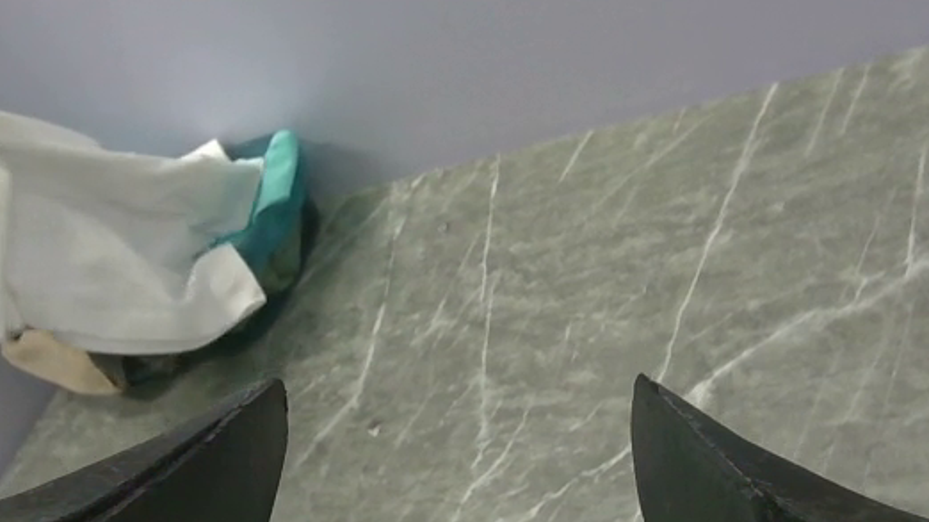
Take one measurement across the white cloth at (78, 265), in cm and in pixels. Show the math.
Physical size ≈ 17.2 cm
Edge pixels: (76, 347), (83, 136)
Apparent size = √((83 - 76)² + (347 - 136)²) = 211 px
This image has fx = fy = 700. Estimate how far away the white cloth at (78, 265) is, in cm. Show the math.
Distance from the camera = focal length × physical size / apparent size = 700 × 17.2 / 211 = 57.1 cm
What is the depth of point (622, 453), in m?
0.400
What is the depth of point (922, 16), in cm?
46.6
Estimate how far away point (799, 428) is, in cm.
36.0
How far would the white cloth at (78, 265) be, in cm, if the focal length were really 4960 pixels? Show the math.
Distance from the camera = focal length × physical size / apparent size = 4960 × 17.2 / 211 = 404.3 cm
